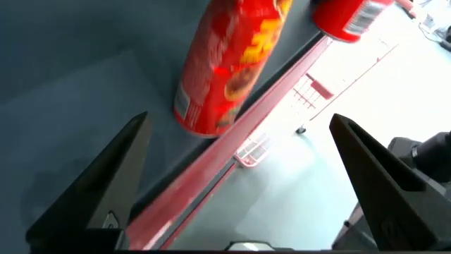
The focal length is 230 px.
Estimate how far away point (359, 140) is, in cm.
10.1
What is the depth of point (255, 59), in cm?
15.9
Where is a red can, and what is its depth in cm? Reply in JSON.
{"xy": [235, 39], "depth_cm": 14.6}
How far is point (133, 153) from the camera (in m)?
0.101
